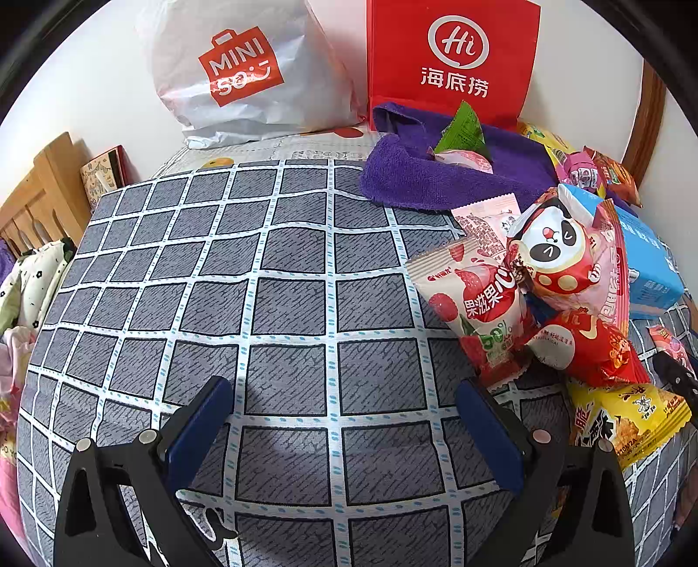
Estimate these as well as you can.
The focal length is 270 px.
Which has the larger depth value, pixel x=329, y=117 or pixel x=438, y=174?
Pixel x=329, y=117
How far away from the viewer does pixel x=282, y=426 sit? Round it.
10 centimetres
Between pixel x=160, y=311 and pixel x=496, y=161, which is nearer the lens?
Pixel x=160, y=311
For pixel x=350, y=133 and pixel x=387, y=266, which is farther from the camera?
Pixel x=350, y=133
Pixel x=329, y=117 to pixel x=387, y=266, how far? Round it.
27 centimetres
how far is it pixel x=496, y=161 to pixel x=350, y=133
Round it.
19 centimetres
Straight-line distance, pixel x=438, y=174 to pixel x=282, y=426? Round it.
18 centimetres
